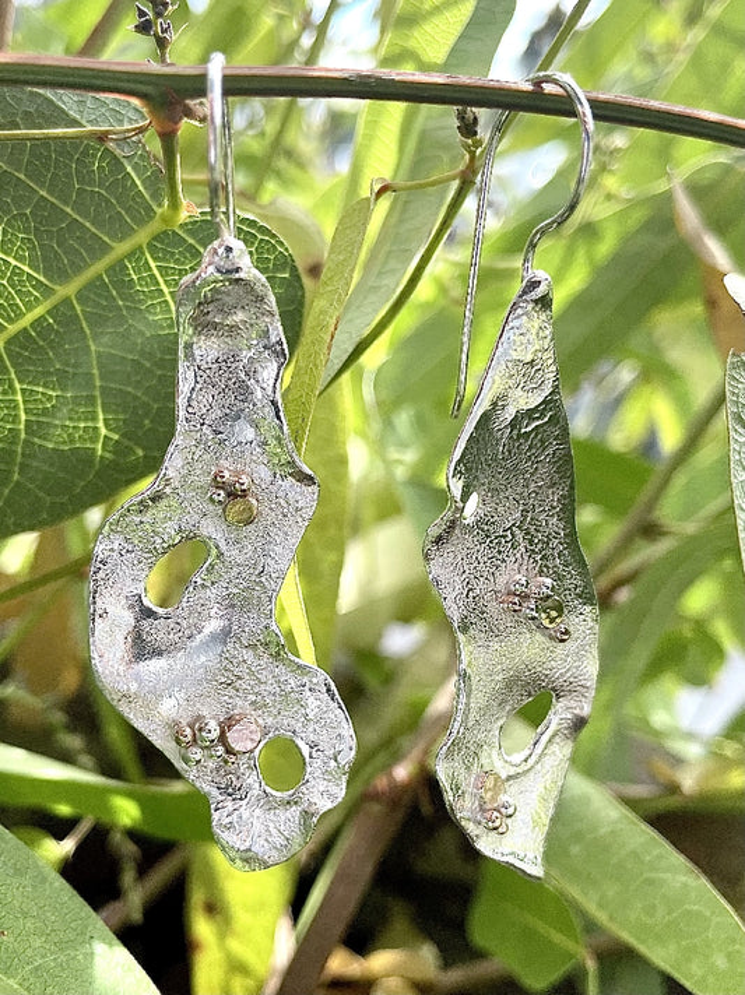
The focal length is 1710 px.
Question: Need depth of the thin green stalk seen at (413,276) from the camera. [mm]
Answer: 153

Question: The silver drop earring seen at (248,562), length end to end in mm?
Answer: 59

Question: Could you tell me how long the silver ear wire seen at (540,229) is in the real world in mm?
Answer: 27

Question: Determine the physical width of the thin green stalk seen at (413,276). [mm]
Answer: 1

